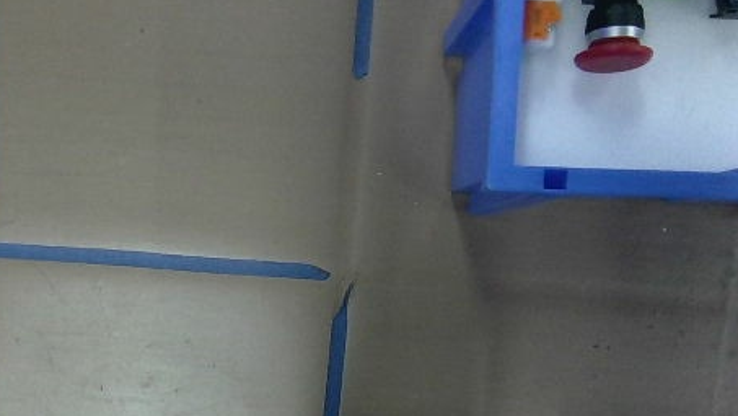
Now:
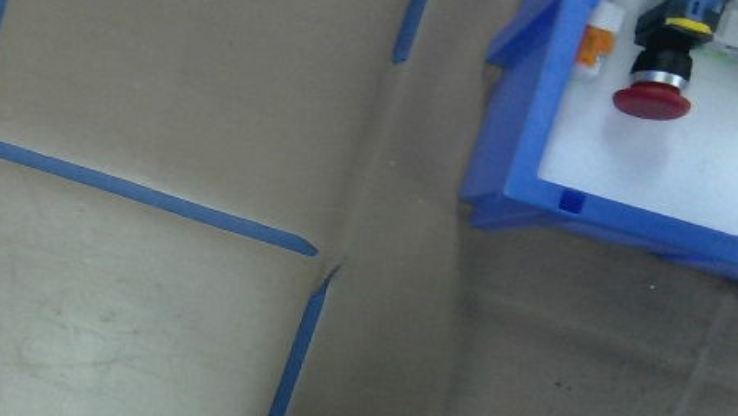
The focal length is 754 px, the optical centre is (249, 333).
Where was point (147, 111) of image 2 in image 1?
[139, 183]
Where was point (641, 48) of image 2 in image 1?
[589, 6]
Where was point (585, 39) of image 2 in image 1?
[531, 16]
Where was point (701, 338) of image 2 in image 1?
[727, 267]
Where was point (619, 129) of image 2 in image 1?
[590, 89]
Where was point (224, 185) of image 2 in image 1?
[226, 233]
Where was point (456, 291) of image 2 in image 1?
[473, 279]
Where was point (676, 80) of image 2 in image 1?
[632, 31]
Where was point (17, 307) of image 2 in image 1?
[61, 393]
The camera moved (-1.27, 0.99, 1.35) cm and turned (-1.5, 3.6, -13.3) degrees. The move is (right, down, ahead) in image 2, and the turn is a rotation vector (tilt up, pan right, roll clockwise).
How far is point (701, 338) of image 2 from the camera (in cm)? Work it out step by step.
In image 1: (727, 267)
Lens distortion: small
Without the rotation = (727, 267) rotated by (1.5, -3.6, 13.3) degrees = (668, 353)
Shift in x = 668 - 701 = -33 px
Pixels from centre = 668 - 249 = 419 px
Depth = (focal length * move right - pixels from centre * move ahead) / shift = (754 * (-1.27) - 419 * 1.35) / (-33) = (-957.58 - 565.65) / (-33) = -1523.23 / (-33) = 46.2 cm
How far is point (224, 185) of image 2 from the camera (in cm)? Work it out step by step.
In image 1: (226, 233)
Lens distortion: small
Without the rotation = (226, 233) rotated by (1.5, -3.6, 13.3) degrees = (205, 205)
Shift in y = 205 - 185 = 20 px
Pixels from centre = 205 - 333 = -128 px
Depth = (focal length * move down - pixels from centre * move ahead) / shift = (754 * 0.99 - (-128) * 1.35) / 20 = (746.46 - (-172.8)) / 20 = 919.26 / 20 = 46.0 cm
